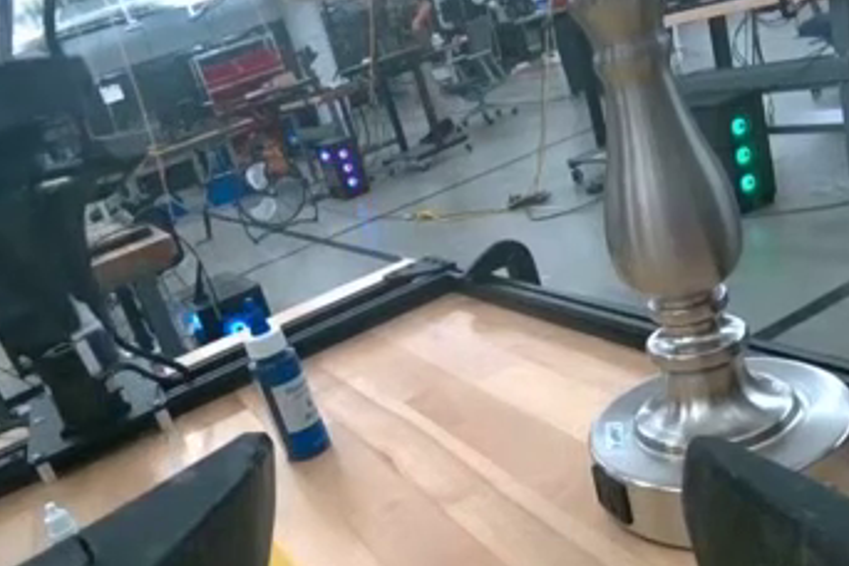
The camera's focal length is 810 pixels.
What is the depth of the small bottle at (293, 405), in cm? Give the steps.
Actual size ≈ 9.7 cm
Edge pixels: (260, 333), (316, 455)
Size in pixels = √((316 − 260)² + (455 − 333)²) = 134 px
Distance = focal length × actual size ÷ size in pixels = 810 × 9.7 ÷ 134 = 58.6 cm
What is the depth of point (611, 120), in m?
0.36
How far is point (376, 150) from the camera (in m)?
4.53
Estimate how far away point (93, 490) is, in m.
0.65
